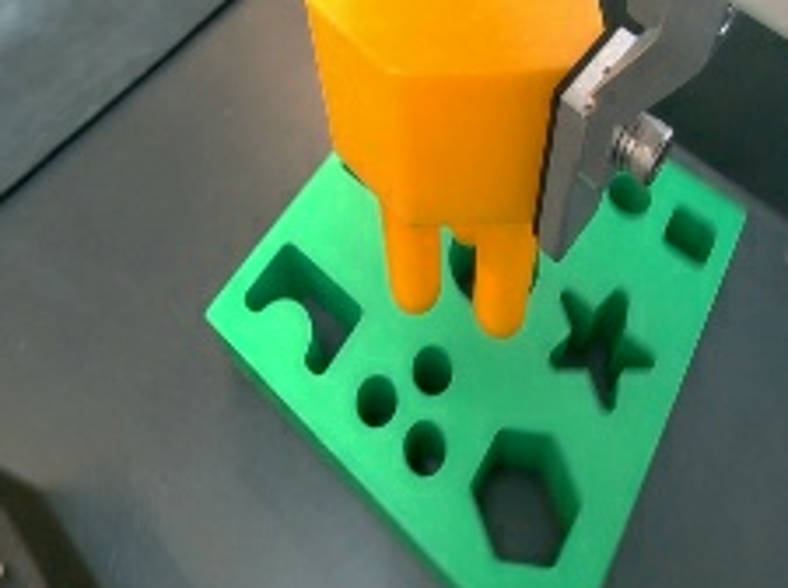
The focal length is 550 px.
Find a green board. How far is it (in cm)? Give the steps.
Position in the image: (457, 432)
Endpoints: (233, 276), (657, 443)
Apparent span = sqrt((657 - 233)^2 + (443 - 276)^2) = 456 px
True span ≈ 23.9 cm
Depth = focal length * true span / apparent span = 550 * 23.9 / 456 = 28.8 cm
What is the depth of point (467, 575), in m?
0.25
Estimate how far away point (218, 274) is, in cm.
37.3
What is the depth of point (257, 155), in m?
0.41
